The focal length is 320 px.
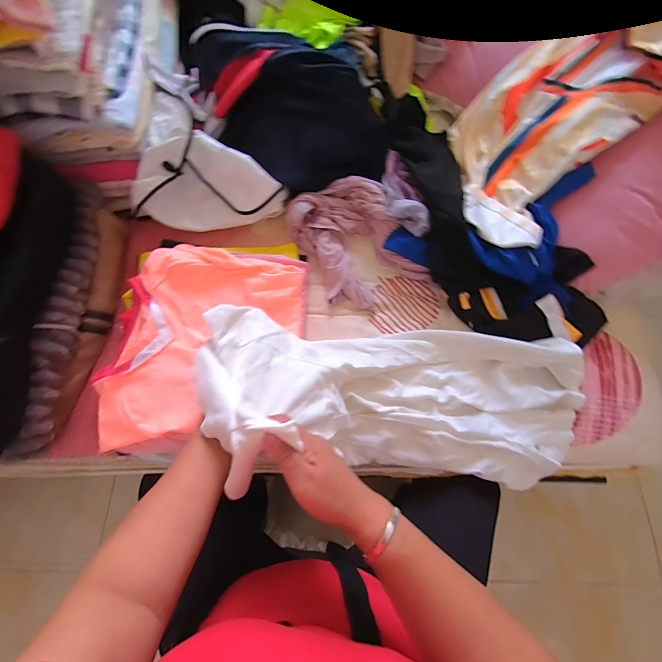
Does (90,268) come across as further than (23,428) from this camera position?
Yes

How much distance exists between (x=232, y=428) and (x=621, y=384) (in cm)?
65.2

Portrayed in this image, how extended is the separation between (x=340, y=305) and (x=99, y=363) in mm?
464

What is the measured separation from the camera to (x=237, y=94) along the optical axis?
23.44 inches

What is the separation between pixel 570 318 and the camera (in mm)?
578

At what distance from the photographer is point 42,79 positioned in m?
0.452

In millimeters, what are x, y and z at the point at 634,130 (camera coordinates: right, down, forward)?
(484, -320, 524)

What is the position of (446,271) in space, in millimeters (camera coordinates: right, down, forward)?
(206, -105, 574)

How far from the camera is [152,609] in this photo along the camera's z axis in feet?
0.893

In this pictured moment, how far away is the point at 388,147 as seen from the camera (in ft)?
2.103

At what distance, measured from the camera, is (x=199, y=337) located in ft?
1.856

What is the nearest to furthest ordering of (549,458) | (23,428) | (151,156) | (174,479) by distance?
(174,479) < (23,428) < (549,458) < (151,156)

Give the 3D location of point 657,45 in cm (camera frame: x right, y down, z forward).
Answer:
(51.7, -45.2, 52.2)

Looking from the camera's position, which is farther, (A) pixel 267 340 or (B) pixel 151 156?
(B) pixel 151 156

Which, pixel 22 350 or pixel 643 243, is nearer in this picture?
pixel 22 350

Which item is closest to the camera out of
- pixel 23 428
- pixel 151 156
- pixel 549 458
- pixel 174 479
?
pixel 174 479

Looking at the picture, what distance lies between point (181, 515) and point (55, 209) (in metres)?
0.525

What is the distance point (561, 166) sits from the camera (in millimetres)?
550

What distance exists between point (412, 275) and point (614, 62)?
46.8 centimetres

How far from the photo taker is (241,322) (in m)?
0.487

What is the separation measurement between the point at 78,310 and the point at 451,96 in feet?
2.930

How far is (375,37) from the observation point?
706 millimetres

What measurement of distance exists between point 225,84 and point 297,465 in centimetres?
69.2
